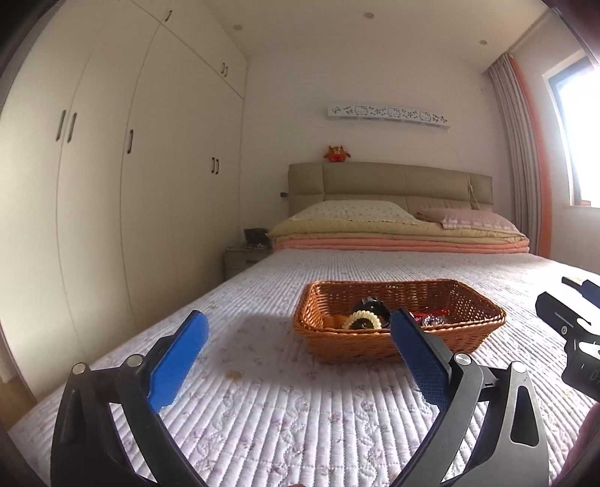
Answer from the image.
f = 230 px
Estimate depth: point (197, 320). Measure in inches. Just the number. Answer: 4.0
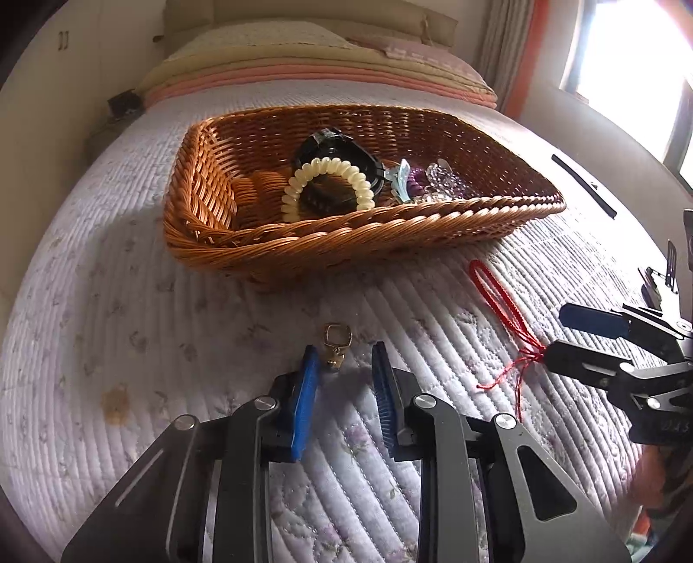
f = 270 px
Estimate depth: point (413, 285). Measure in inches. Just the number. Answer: 6.4
